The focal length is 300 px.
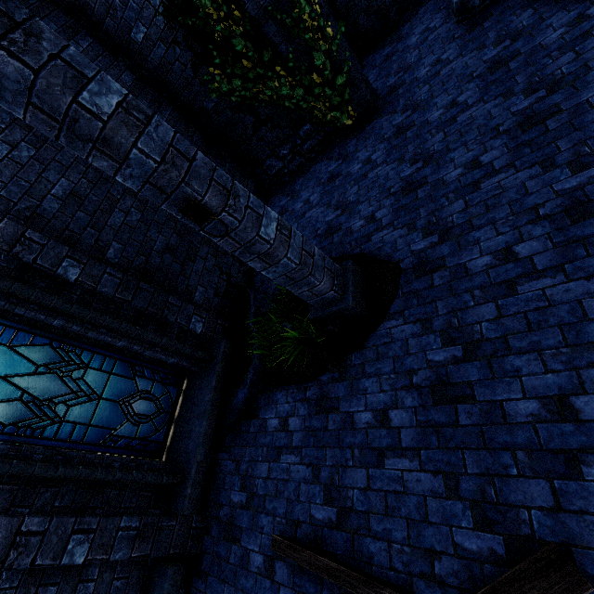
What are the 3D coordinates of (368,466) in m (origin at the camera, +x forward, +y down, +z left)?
(3.06, 1.75, -0.74)

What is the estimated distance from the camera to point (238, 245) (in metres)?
3.00

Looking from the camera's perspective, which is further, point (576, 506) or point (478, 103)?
point (478, 103)

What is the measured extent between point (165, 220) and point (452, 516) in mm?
5692

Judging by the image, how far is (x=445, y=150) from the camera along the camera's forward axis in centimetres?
428

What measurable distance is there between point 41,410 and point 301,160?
265 inches

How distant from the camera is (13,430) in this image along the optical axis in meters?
3.48

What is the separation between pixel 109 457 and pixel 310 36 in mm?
6971

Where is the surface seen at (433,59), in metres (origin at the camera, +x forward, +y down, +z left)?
(5.48, -4.38, -2.53)

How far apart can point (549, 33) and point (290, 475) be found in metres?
6.61

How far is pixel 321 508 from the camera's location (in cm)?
322

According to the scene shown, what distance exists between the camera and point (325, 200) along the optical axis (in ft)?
19.5

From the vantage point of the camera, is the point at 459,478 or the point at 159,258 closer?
the point at 459,478

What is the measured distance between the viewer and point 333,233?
527 centimetres

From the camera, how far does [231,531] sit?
3924mm

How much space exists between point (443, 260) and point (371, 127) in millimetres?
3834

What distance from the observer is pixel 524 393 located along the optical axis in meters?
2.45

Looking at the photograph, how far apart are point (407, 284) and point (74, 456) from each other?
447 cm

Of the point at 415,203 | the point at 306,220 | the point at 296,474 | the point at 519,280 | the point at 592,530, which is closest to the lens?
the point at 592,530

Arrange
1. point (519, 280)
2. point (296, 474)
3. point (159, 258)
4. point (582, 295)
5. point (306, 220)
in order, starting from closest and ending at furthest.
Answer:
point (582, 295)
point (519, 280)
point (296, 474)
point (159, 258)
point (306, 220)

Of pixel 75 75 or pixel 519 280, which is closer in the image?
pixel 75 75

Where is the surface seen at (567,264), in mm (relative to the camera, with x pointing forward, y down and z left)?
(2645, -293, -2409)

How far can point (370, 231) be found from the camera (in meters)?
4.62
